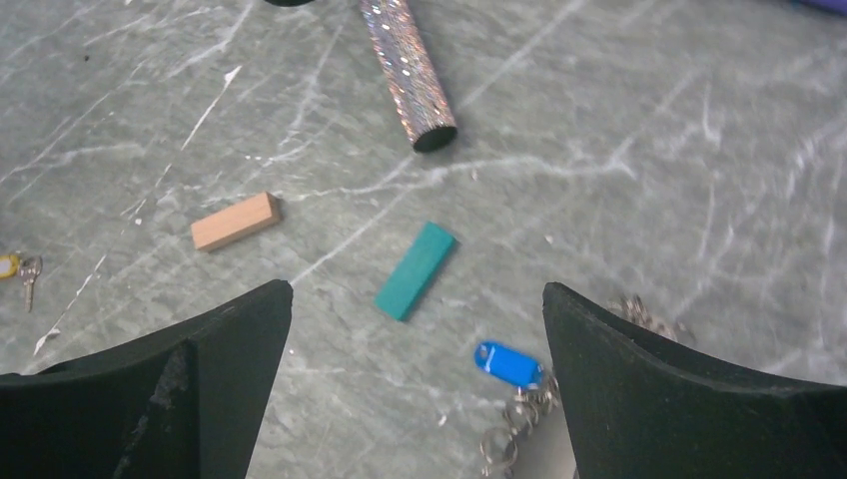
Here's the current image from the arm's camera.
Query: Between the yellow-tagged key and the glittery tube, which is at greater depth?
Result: The yellow-tagged key
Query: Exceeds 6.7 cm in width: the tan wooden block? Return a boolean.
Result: False
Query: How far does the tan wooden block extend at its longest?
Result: 7.9 cm
